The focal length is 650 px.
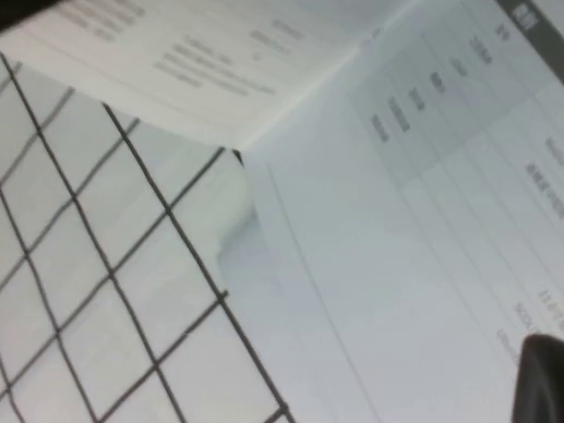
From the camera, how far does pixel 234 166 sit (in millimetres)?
262

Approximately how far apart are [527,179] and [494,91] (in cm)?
3.0

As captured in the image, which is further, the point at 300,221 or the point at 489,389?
the point at 300,221

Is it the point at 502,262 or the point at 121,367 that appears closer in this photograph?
the point at 502,262

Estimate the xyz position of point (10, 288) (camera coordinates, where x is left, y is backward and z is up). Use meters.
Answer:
(0.137, -0.337, -0.039)

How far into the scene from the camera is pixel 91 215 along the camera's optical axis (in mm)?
309

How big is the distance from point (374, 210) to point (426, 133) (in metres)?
0.031

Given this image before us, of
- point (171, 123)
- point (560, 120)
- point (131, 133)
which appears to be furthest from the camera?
point (131, 133)

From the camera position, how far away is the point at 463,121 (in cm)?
20.6

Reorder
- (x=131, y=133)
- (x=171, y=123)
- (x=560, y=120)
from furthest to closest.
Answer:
(x=131, y=133) > (x=171, y=123) > (x=560, y=120)

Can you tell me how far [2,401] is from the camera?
333mm

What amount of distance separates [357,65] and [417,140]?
0.038 metres

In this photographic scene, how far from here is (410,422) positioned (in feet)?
0.674

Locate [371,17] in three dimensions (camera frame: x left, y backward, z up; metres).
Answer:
(-0.031, -0.223, 0.066)

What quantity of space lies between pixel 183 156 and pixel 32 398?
143 millimetres

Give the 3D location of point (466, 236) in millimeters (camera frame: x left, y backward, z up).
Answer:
(-57, -201, -8)

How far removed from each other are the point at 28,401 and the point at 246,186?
160 millimetres

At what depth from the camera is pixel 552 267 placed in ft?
0.608

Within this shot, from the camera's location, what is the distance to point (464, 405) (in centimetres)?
19.6

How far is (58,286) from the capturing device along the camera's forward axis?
0.315 meters

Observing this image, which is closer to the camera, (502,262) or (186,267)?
(502,262)

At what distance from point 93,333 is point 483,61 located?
0.664 feet

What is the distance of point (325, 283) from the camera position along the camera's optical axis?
0.229 m
